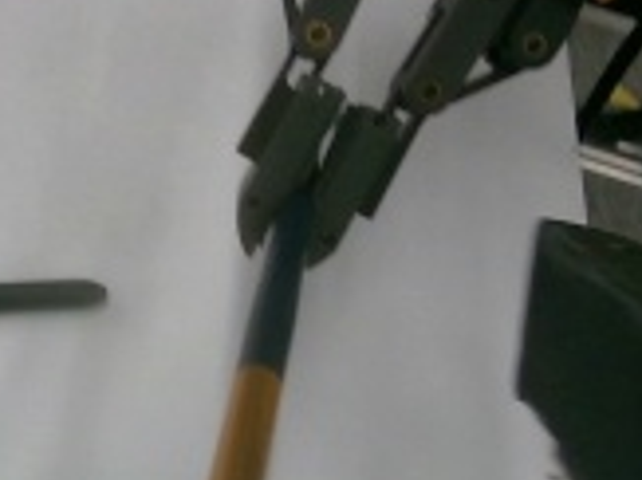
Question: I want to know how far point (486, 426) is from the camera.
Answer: Its depth is about 25.0cm.

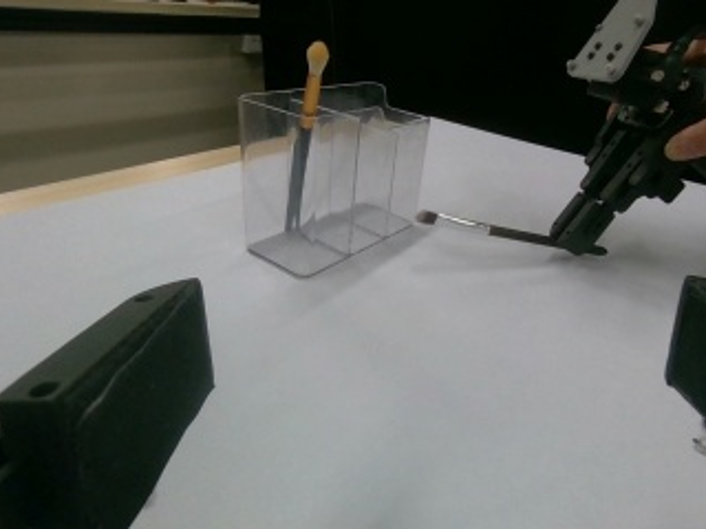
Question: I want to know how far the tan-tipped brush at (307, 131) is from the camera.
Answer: Its depth is about 25.8cm.

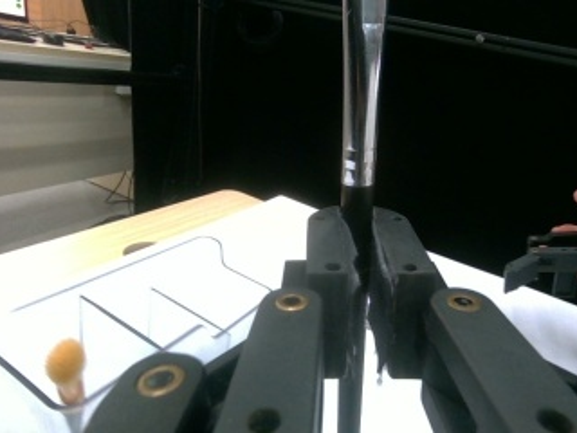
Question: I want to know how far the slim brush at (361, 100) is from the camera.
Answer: Its depth is about 8.6cm.

